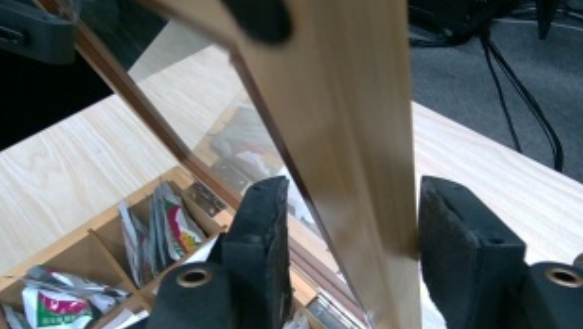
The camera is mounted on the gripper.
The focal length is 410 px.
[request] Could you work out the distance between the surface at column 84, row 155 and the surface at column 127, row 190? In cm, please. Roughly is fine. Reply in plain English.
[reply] Straight line: 9 centimeters.
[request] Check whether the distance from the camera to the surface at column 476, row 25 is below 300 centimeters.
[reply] yes
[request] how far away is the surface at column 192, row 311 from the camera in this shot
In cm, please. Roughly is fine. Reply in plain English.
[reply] Estimated at 6 centimeters.
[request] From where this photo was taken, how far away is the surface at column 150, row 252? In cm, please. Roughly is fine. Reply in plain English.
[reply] Around 28 centimeters.
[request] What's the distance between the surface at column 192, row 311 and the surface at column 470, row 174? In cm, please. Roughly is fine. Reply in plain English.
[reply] Roughly 38 centimeters.
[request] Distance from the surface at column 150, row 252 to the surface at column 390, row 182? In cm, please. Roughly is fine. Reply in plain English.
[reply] Just about 24 centimeters.
